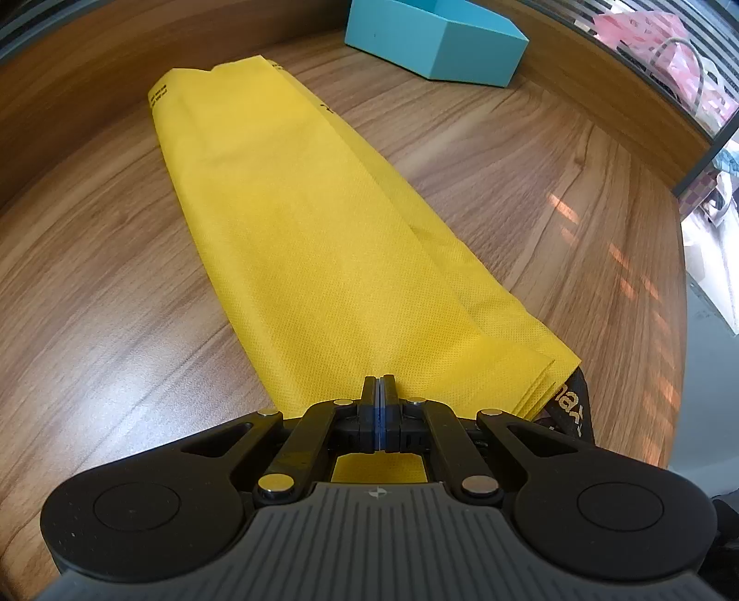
The teal box at x=434, y=37 and the yellow shopping bag at x=304, y=240 sit about 319 millimetres from each other.
Seen from the camera, the yellow shopping bag at x=304, y=240 lies at a depth of 169 millimetres.
Of the two, the black handle strap at x=570, y=407 and the teal box at x=434, y=37, the one nearest the camera is the black handle strap.
The photo places the wooden table at x=93, y=277 at a depth of 159 millimetres.
